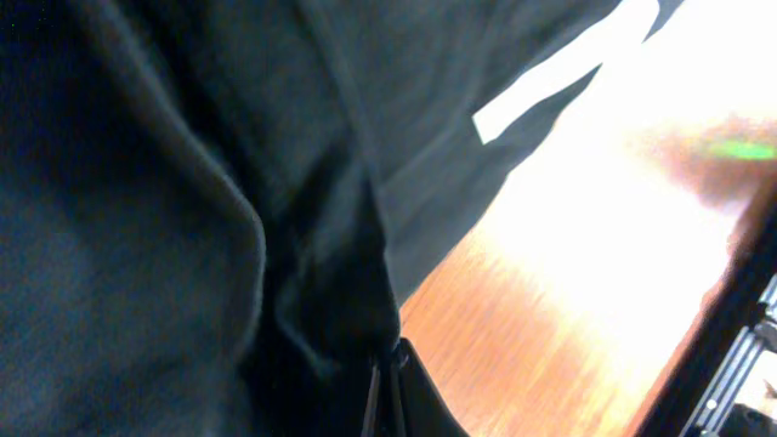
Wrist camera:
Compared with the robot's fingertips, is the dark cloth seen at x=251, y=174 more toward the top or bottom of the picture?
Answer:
top
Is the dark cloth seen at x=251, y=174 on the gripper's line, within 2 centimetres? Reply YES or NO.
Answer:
NO
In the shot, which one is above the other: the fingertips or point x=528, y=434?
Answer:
the fingertips
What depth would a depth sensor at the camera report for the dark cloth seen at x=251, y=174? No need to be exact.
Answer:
11 centimetres
